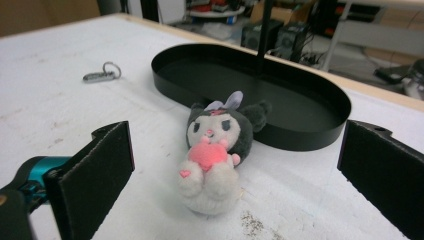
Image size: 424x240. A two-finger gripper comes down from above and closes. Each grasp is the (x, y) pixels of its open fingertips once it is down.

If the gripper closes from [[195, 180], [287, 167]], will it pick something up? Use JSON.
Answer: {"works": false, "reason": "finger_hits_object"}

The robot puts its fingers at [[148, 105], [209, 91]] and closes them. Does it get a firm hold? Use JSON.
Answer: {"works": false, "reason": "off_balance"}

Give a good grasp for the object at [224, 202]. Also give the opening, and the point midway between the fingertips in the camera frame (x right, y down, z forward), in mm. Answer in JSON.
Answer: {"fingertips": [[181, 148], [256, 139]], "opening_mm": 75, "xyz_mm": [8, 24, 213]}

